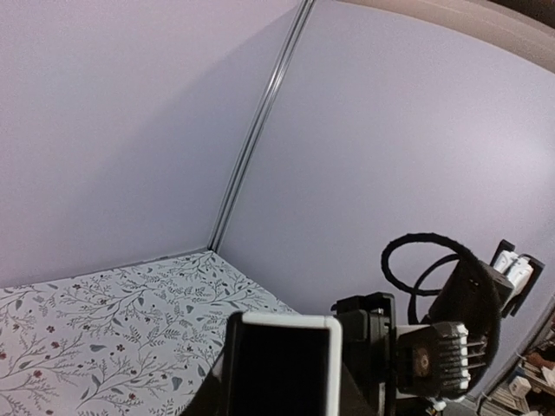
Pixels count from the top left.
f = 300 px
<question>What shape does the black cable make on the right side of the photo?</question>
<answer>It curves round in a loop.</answer>
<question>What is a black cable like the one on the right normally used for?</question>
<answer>carrying power or data</answer>
<question>What's the distance between the spot at pixel (157, 360) and the spot at (285, 364) (m)?</question>
<answer>0.530 meters</answer>
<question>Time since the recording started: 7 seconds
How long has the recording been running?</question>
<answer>7 seconds</answer>
<question>From the camera, how far is the spot at pixel (157, 360) (m)?</question>
<answer>0.471 meters</answer>
<question>Could you check if the spot at pixel (150, 187) is closer to the camera than 1 meter?</question>
<answer>yes</answer>
<question>Is it the spot at pixel (401, 108) or the spot at (285, 364) that's farther from the camera?</question>
<answer>the spot at pixel (401, 108)</answer>
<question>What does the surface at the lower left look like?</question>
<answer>It is a white surface printed with a pattern of leafy branches.</answer>
